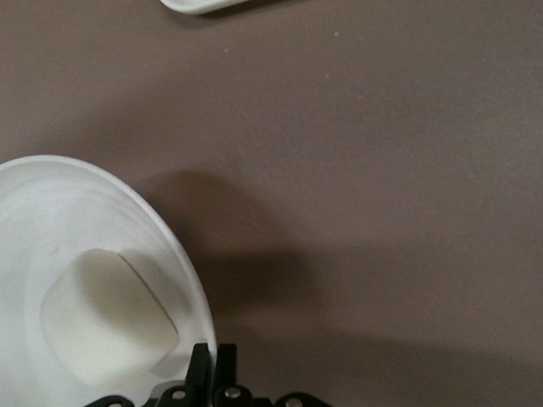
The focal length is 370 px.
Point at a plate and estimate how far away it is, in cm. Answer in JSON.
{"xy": [7, 247], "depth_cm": 20.7}
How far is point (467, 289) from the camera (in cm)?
16.2
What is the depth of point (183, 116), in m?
0.222
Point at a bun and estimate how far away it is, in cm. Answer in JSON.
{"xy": [102, 319], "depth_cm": 19.2}
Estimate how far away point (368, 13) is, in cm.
17.1
